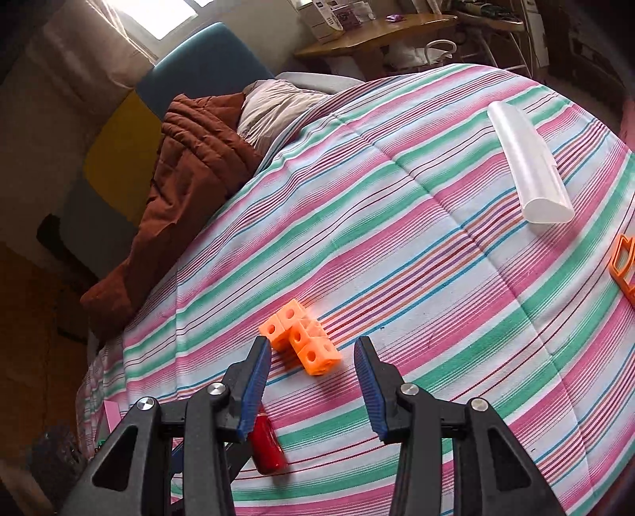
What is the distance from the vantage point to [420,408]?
6.6cm

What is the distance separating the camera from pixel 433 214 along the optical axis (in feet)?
0.576

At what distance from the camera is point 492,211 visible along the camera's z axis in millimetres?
148

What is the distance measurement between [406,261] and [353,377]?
94 millimetres

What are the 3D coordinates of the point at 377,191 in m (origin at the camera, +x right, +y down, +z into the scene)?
(0.060, -0.079, 0.211)

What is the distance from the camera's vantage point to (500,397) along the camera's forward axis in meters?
0.102

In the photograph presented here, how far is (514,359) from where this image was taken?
10.7 centimetres

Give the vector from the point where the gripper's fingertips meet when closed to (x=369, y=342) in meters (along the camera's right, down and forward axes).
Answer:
(0.026, -0.005, -0.018)

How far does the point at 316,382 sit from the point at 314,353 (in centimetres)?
2.8

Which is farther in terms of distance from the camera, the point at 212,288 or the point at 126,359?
the point at 126,359

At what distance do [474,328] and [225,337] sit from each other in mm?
221

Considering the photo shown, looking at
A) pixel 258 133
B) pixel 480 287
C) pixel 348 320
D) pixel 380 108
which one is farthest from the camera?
pixel 258 133

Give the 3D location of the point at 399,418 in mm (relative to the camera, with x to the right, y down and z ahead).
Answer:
(29, 47, 67)

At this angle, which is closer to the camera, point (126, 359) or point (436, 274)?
point (436, 274)

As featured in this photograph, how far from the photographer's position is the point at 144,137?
1.856 feet

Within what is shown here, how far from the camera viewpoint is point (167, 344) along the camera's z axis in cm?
27.8

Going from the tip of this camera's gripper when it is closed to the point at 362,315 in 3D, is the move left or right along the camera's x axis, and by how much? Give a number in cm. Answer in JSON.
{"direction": "right", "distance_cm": 3.6}

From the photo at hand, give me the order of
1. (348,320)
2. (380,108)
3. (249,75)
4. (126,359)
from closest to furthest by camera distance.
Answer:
(348,320) < (380,108) < (126,359) < (249,75)

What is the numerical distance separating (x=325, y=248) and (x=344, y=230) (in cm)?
2.3

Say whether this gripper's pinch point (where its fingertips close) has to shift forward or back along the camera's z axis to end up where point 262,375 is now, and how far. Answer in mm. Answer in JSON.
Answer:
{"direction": "back", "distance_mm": 33}

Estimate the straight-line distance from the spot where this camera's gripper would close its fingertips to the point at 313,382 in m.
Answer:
0.060

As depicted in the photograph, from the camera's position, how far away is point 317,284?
0.669 ft

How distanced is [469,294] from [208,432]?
0.540ft

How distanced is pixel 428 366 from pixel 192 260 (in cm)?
31.8

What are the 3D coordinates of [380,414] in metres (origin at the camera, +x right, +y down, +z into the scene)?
(0.023, 0.046, 0.071)

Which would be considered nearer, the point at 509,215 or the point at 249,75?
the point at 509,215

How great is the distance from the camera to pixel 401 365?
146 millimetres
